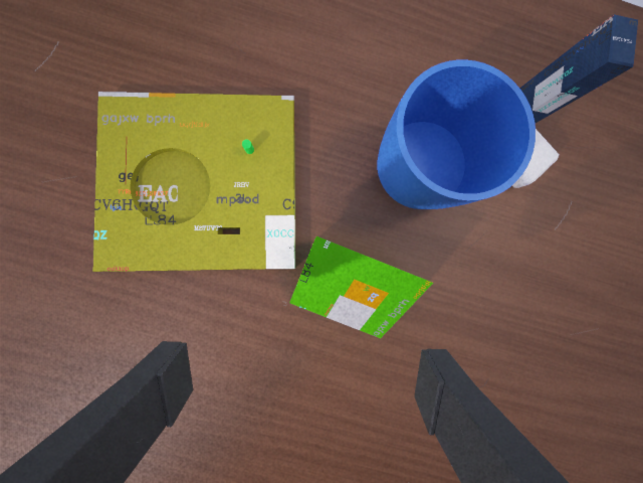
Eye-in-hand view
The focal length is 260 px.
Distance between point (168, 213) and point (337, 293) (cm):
12
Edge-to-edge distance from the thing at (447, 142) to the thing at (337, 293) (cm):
4
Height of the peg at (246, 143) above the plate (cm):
1
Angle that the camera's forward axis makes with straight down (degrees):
4
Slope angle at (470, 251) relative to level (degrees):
0
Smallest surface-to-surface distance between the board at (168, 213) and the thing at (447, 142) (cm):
6
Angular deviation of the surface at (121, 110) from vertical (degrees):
90
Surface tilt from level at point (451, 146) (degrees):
0
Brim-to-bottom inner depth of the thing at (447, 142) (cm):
5
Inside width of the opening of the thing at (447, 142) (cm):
7
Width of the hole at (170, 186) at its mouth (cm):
5
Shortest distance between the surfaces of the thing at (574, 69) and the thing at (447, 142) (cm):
4
